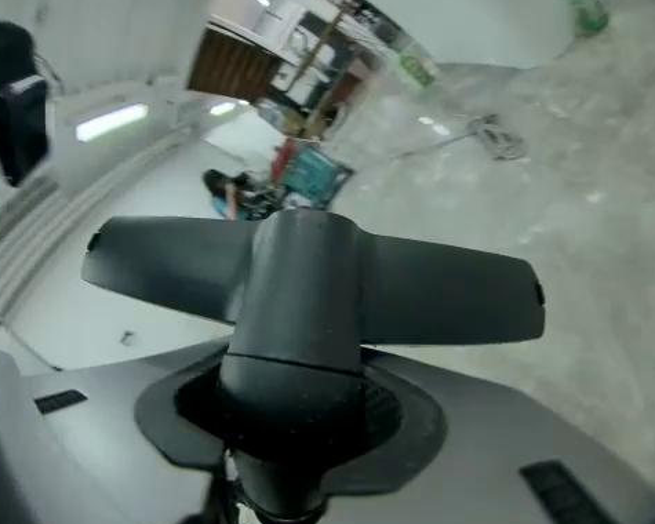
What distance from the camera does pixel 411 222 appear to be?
58.2 centimetres

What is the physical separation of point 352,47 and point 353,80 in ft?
2.032

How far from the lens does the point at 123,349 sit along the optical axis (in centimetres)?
158.0

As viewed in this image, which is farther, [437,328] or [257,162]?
[257,162]

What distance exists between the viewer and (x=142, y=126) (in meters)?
2.131

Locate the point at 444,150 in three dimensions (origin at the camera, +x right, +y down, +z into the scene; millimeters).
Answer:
(376, -330, 561)

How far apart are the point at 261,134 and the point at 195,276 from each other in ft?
17.702

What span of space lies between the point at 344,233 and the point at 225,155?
511.0cm

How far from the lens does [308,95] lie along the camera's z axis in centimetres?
316.6

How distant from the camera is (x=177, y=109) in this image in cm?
255.6

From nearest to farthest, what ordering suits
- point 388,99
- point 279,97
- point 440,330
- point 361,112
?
point 440,330, point 388,99, point 361,112, point 279,97

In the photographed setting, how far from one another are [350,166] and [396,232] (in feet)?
2.485

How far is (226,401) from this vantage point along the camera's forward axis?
0.072 m

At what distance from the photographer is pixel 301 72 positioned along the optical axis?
71.55 inches

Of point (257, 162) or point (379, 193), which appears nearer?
point (379, 193)

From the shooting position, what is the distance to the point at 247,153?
14.085 ft

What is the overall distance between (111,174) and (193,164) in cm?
171.6

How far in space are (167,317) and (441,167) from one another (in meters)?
2.878

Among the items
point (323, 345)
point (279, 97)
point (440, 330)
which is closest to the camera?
point (323, 345)

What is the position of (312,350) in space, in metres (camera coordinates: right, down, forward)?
(-0.005, 0.035, 0.079)

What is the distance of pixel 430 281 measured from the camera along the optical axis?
0.354ft

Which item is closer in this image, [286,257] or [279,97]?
[286,257]

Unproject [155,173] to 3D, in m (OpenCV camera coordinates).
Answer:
(-3.047, -1.538, 2.707)
